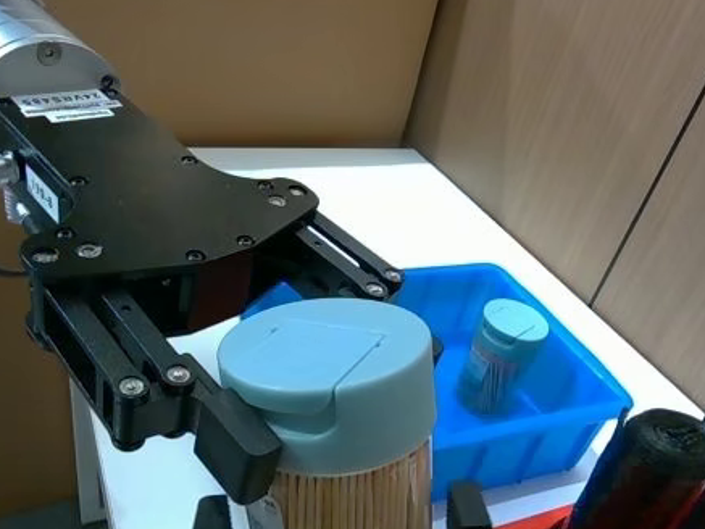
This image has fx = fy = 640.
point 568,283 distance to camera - 69.9 centimetres
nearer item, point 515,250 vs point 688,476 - point 688,476
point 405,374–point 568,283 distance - 61.2 centimetres
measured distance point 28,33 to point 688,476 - 29.5 centimetres
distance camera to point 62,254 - 14.6 centimetres
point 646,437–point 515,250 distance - 49.2 centimetres
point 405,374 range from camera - 12.9 centimetres
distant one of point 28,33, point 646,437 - point 646,437
